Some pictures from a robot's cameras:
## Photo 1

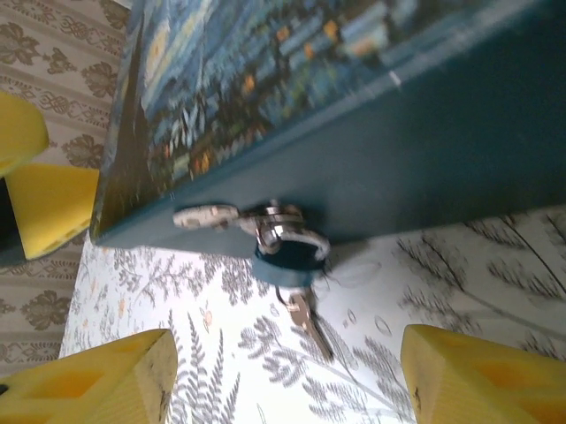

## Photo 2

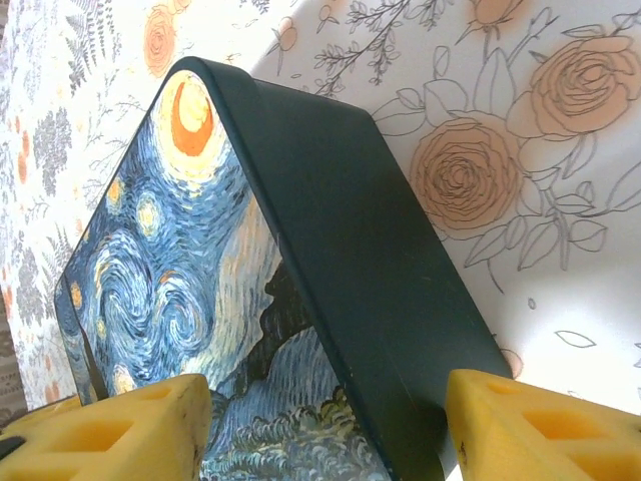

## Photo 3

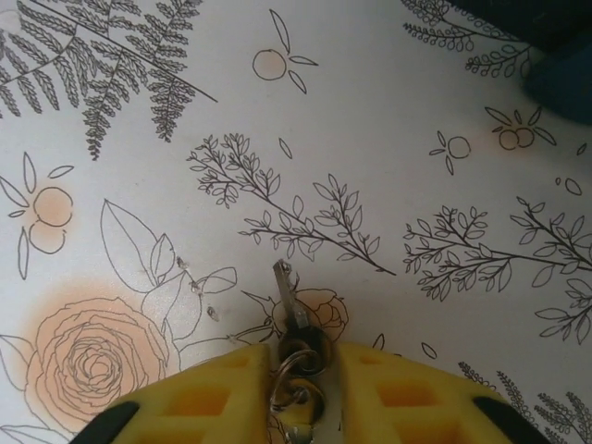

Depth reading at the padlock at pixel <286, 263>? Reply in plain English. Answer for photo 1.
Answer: Estimated at 112mm.
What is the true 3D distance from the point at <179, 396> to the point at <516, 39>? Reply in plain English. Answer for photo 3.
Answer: That's roughly 113mm.
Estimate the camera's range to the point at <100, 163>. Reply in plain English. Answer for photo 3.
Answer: The depth is 92mm.
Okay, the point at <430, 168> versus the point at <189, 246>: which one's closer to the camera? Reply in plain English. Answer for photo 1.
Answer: The point at <430, 168> is the nearer one.
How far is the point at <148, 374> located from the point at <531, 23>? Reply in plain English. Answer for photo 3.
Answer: It's about 129mm.
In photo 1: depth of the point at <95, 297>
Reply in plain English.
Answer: Somewhere near 418mm.
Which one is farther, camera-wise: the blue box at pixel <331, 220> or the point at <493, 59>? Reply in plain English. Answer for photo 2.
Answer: It's the point at <493, 59>.
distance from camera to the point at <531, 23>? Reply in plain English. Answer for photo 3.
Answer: Maybe 84mm.
